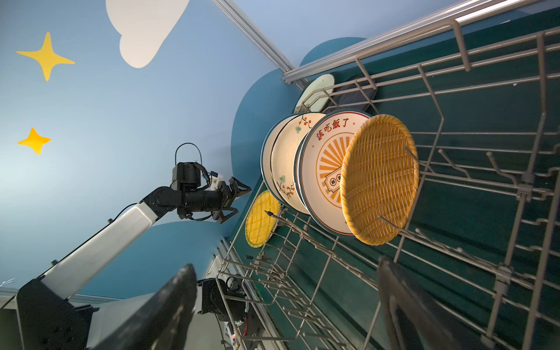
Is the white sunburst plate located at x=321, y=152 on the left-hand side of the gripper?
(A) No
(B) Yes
(A) No
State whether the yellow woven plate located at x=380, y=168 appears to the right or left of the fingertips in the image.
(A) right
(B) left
(A) right
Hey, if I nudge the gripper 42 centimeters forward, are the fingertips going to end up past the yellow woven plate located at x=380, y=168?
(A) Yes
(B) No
(A) Yes
